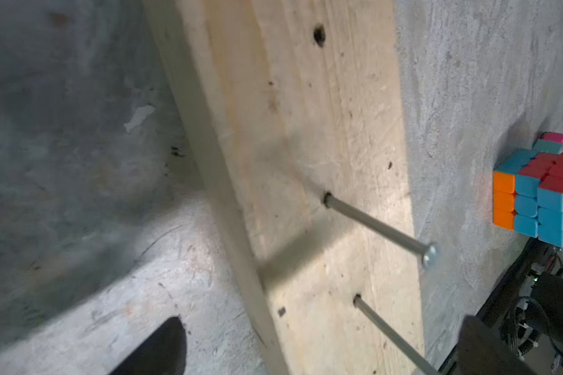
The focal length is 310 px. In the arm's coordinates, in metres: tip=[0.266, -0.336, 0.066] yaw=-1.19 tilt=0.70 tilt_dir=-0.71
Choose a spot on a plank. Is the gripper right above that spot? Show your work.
Plank: at (291, 89)
Where the gripper would land: (294, 303)
Error right in the picture: about -0.002 m
Error up in the picture: about 0.069 m
Picture right, in the arm's axes = (cos(yaw), sin(yaw)) = (cos(-1.19), sin(-1.19)) = (0.372, -0.928)
Picture up, in the arm's axes = (-sin(yaw), cos(yaw)) = (0.928, 0.372)
Move = error right * picture right + error up * picture up = -0.002 * (0.372, -0.928) + 0.069 * (0.928, 0.372) = (0.063, 0.028) m
Goal = tip + move = (0.266, -0.336) + (0.063, 0.028) = (0.329, -0.308) m
Length of the move = sqrt(0.063^2 + 0.028^2) = 0.069 m
Lined up (within 0.02 m)? 0.069 >= 0.02, so no
